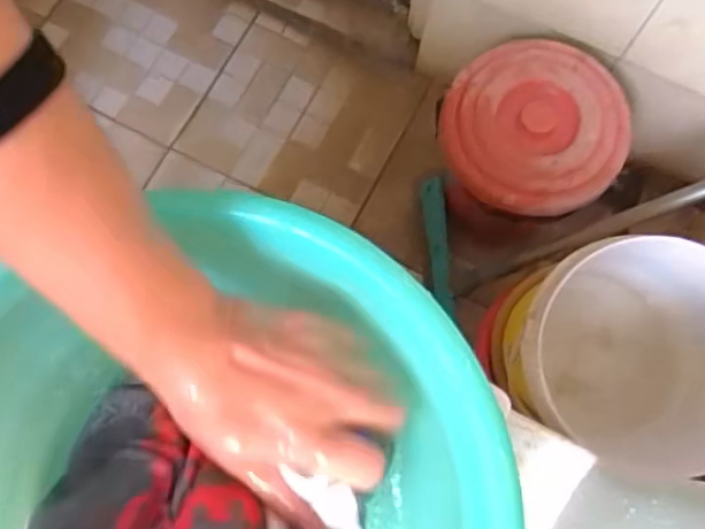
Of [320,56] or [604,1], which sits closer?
[604,1]

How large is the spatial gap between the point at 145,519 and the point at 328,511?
100 millimetres

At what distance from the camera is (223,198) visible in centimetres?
38.5

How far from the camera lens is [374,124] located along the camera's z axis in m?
0.99

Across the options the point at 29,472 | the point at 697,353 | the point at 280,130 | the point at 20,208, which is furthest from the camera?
the point at 280,130

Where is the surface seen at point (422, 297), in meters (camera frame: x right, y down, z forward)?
(0.039, 0.018, 0.374)

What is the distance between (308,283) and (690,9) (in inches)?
23.01

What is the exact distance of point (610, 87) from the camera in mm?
767

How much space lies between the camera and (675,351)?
701 mm

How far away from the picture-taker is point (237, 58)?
1.06 metres

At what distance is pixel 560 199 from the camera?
0.74m

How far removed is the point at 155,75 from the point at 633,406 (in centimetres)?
81.3

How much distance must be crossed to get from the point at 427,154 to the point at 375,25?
24.2cm

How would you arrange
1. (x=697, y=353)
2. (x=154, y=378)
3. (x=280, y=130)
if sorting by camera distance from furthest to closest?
1. (x=280, y=130)
2. (x=697, y=353)
3. (x=154, y=378)

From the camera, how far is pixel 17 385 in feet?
1.36

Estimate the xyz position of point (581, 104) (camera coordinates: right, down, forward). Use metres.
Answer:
(0.256, -0.180, 0.765)

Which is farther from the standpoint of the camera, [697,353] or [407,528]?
[697,353]

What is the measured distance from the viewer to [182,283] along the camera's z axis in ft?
1.13

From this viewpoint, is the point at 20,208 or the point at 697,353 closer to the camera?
the point at 20,208

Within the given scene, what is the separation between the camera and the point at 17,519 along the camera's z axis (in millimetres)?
412

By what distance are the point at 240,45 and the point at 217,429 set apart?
846 mm

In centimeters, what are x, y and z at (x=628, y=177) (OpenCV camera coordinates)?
(40.0, -12.6, 99.2)

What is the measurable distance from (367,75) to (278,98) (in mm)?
141
